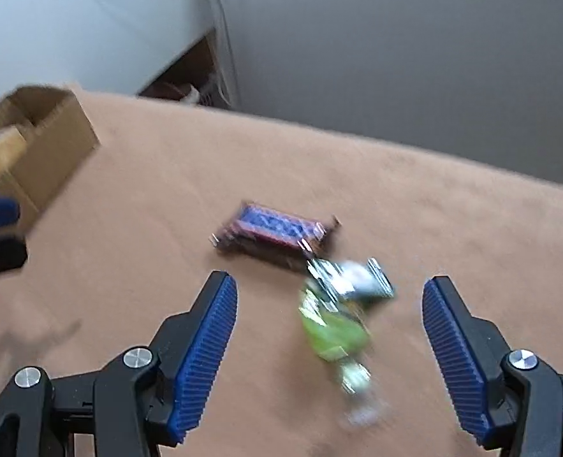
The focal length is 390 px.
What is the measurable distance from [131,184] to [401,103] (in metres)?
0.583

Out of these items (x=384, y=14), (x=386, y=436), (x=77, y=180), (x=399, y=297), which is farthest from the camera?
(x=384, y=14)

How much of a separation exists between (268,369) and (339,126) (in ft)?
2.390

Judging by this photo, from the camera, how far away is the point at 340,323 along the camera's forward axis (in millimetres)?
199

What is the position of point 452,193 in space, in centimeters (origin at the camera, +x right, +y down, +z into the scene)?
(11.7, -2.3, 25.2)

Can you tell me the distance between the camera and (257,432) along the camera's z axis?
0.623ft

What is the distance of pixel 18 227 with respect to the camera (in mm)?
300

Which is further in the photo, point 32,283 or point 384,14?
point 384,14

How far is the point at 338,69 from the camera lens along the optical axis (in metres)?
0.730

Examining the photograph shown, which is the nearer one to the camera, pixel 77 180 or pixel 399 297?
pixel 399 297

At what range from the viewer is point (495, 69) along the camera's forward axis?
563 millimetres

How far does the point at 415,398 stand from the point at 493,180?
0.533 ft

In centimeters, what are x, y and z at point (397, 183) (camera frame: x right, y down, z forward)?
(8.1, -3.1, 26.6)

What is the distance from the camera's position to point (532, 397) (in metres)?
0.060

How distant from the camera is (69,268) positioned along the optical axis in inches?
11.04

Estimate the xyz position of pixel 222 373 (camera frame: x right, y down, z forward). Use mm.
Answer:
(-35, 83, 214)

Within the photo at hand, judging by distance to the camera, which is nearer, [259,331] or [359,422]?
[359,422]

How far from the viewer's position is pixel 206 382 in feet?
0.295

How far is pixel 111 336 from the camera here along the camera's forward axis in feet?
0.786

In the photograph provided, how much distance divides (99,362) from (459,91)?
69.1 cm

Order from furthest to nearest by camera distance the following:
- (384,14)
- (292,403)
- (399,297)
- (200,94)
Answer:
(200,94)
(384,14)
(399,297)
(292,403)

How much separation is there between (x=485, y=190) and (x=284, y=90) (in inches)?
26.89

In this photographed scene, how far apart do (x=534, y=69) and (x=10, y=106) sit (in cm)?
79.0
